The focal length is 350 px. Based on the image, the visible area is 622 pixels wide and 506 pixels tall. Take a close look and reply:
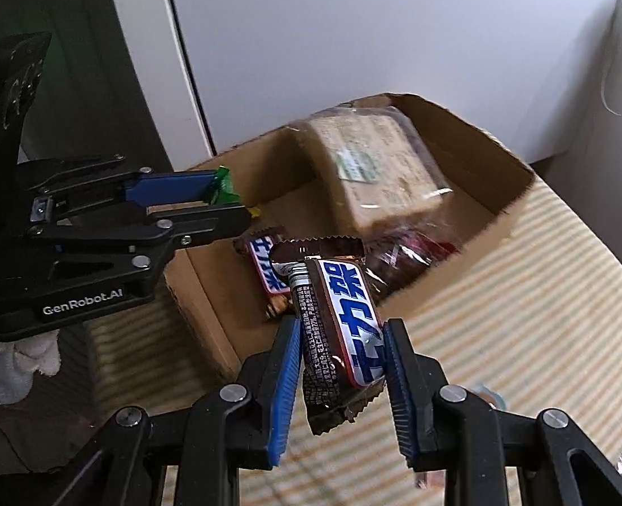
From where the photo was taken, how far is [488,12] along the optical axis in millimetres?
268

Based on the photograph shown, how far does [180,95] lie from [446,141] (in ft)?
0.771

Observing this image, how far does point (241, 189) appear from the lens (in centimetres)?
28.7

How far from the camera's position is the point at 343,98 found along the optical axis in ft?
1.012

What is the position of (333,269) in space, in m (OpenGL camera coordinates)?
(0.008, -0.006, -0.131)

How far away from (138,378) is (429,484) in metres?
0.205

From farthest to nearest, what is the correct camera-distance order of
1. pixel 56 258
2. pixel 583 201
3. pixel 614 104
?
pixel 583 201, pixel 614 104, pixel 56 258

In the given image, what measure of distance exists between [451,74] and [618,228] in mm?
422

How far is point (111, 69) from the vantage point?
30.6cm

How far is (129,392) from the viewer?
0.212 metres

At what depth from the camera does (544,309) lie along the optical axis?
8.51 inches

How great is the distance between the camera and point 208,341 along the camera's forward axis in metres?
0.187

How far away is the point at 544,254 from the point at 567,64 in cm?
34.6

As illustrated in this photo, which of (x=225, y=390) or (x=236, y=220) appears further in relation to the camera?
(x=236, y=220)

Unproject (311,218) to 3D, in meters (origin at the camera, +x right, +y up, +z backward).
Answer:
(0.000, 0.029, -0.289)

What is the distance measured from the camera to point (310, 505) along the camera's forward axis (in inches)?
6.33

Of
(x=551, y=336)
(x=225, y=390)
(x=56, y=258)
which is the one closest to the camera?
(x=225, y=390)

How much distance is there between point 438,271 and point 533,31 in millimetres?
365

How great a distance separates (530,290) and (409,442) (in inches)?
8.56

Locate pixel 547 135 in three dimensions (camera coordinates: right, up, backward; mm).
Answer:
(393, 195, -457)

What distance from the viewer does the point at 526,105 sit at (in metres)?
0.391

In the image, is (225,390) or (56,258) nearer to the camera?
(225,390)

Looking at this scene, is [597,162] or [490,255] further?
[597,162]
